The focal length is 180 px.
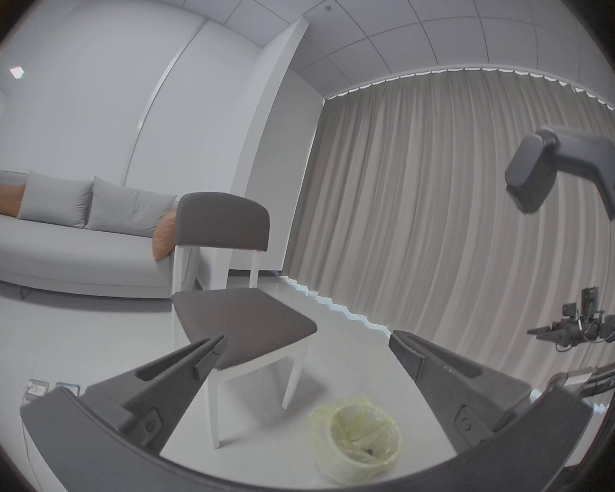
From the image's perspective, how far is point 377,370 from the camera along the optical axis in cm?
92.8

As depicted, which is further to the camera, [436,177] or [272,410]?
[436,177]

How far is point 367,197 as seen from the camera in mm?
1805

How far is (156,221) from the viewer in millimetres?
1111

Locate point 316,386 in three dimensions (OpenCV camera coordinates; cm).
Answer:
(4.7, 69.6, 74.7)

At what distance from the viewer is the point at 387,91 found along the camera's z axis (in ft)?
5.514

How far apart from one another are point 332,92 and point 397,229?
233.0 cm

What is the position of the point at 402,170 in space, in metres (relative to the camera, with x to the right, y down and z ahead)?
(0.927, -0.730, 1.555)

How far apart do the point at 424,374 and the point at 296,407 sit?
2.746 feet

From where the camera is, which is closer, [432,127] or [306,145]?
[432,127]

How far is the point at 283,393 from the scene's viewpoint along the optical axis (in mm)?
663

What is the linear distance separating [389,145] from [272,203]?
1.534 meters

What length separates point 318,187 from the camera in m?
2.284

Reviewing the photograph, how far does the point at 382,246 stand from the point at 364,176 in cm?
79.6

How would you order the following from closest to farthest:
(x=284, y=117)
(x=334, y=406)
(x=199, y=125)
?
(x=334, y=406) → (x=199, y=125) → (x=284, y=117)

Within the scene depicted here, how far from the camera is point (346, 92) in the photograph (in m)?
2.116

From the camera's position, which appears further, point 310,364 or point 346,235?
point 346,235

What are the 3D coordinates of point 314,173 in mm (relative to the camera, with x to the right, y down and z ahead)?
(95, -995, 2350)

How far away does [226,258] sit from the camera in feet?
4.090

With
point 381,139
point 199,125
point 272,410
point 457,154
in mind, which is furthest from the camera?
point 381,139

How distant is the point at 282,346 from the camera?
437mm

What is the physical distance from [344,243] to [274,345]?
165.3 centimetres

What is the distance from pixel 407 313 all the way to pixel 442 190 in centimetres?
110.2
